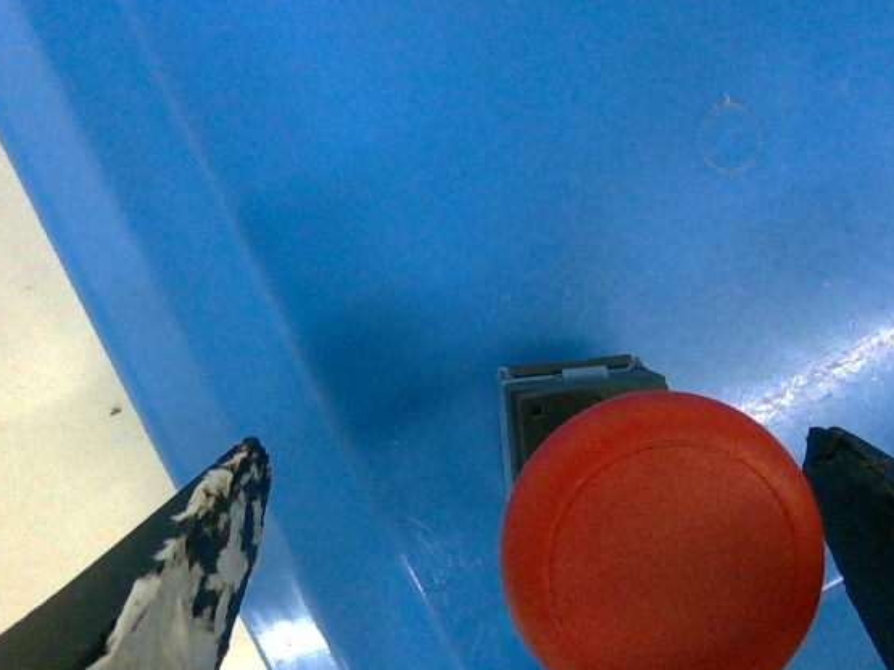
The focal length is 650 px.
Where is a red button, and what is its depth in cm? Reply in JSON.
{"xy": [662, 533], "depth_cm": 7.4}
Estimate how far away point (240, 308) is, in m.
0.135
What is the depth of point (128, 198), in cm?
12.6
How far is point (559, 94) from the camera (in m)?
0.151
